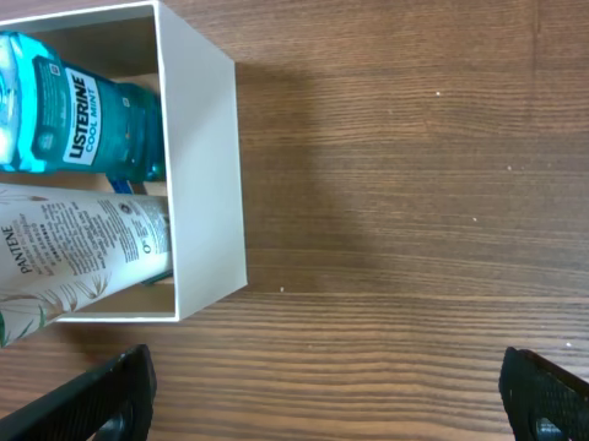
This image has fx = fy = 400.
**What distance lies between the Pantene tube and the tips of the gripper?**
approx. 150 mm

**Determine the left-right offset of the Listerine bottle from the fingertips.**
left 163 mm

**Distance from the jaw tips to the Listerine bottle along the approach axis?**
approx. 148 mm

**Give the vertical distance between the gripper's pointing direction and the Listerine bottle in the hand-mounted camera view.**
up 32 mm

